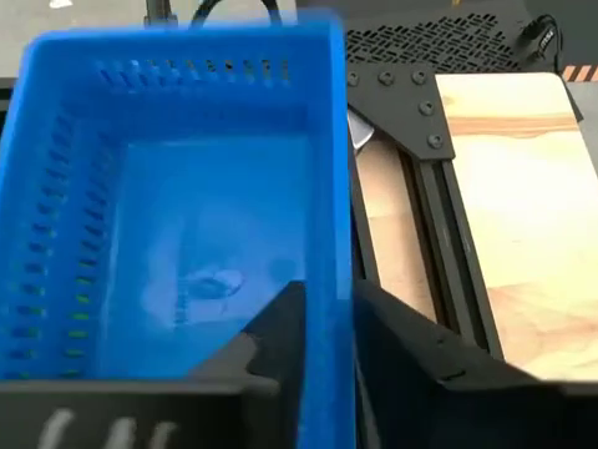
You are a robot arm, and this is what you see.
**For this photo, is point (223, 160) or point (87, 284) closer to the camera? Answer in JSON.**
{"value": "point (87, 284)"}

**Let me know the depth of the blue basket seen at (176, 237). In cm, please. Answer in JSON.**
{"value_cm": 18.5}

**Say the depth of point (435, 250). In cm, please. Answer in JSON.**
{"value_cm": 21.1}

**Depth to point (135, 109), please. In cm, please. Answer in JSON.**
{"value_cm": 18.5}

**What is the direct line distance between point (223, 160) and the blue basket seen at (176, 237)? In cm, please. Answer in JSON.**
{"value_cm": 4.4}

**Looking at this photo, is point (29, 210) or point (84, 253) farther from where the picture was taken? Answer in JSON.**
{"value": "point (84, 253)"}

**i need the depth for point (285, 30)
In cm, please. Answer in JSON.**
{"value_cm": 15.0}

